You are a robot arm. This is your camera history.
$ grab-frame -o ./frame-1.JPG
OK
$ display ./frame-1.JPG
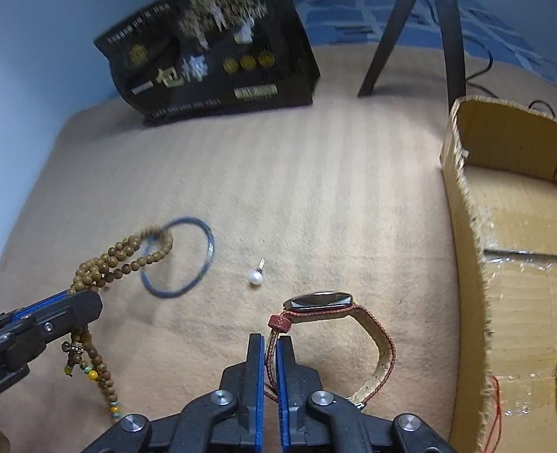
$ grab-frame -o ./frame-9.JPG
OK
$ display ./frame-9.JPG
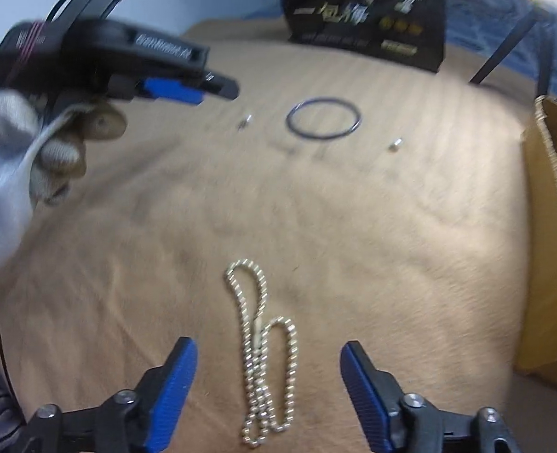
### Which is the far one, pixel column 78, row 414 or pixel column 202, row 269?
Of pixel column 78, row 414 and pixel column 202, row 269, the camera is farther from pixel column 202, row 269.

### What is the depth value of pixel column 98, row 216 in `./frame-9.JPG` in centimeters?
The image puts pixel column 98, row 216 in `./frame-9.JPG` at a depth of 24.9 cm.

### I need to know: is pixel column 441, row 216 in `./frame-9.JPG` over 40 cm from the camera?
no

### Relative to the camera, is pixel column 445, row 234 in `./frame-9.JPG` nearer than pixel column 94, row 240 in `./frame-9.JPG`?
yes

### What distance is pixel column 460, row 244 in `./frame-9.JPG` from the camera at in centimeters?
The camera sees pixel column 460, row 244 in `./frame-9.JPG` at a depth of 16.8 cm.

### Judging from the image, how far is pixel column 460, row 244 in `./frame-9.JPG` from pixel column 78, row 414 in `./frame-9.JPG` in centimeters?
The Euclidean distance from pixel column 460, row 244 in `./frame-9.JPG` to pixel column 78, row 414 in `./frame-9.JPG` measures 22.3 cm.

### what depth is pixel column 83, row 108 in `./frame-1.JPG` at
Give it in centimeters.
The camera depth at pixel column 83, row 108 in `./frame-1.JPG` is 50.5 cm.

